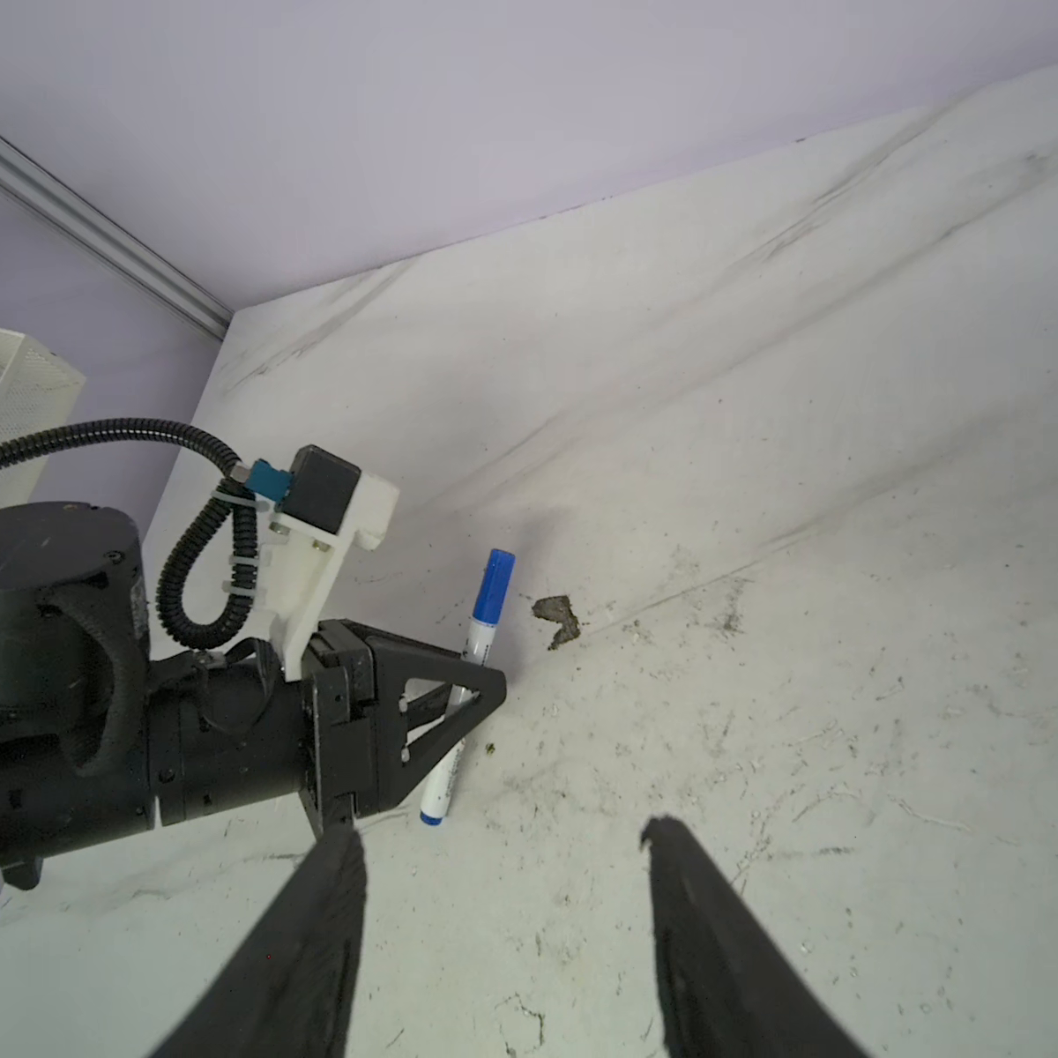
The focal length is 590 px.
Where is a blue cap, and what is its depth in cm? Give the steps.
Position in the image: (492, 592)
Edge pixels: (484, 622), (504, 551)
Apparent size = √((504 - 484)² + (622 - 551)²) = 74 px
Actual size ≈ 3.6 cm
Distance from the camera = focal length × actual size / apparent size = 590 × 3.6 / 74 = 28.7 cm
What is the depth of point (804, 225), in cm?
31.3
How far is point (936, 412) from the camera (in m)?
0.25
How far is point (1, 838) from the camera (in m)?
0.20
